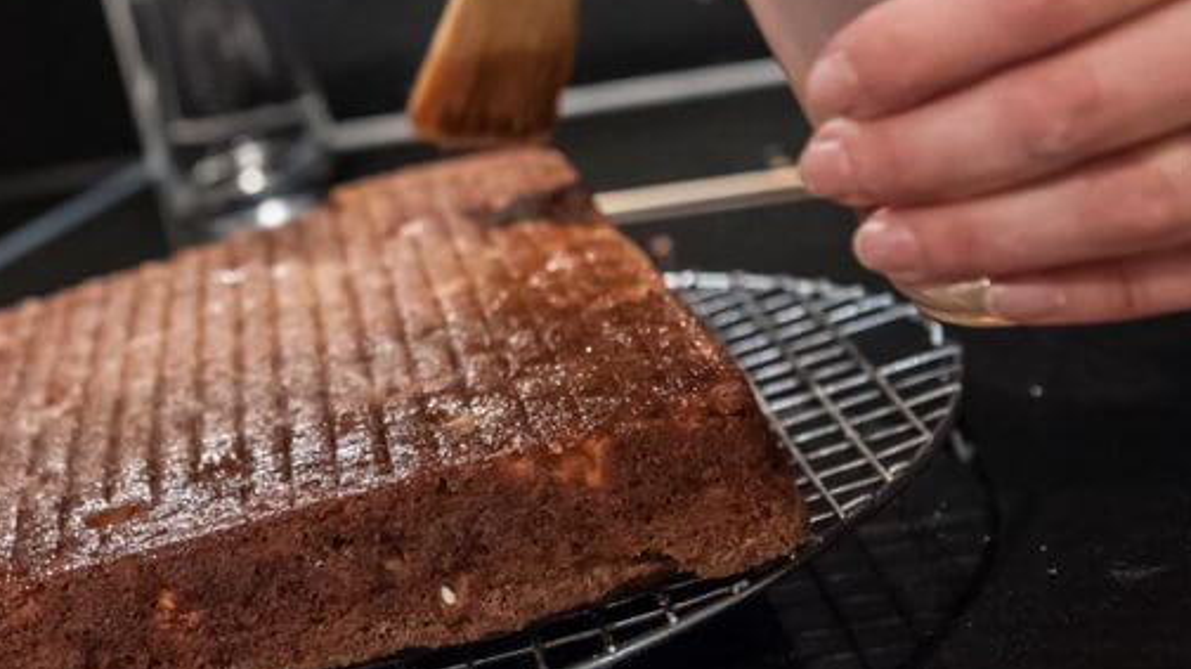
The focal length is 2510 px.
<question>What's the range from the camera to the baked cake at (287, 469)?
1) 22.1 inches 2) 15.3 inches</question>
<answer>1</answer>
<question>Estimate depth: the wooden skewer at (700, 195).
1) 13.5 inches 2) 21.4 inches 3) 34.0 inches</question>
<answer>3</answer>
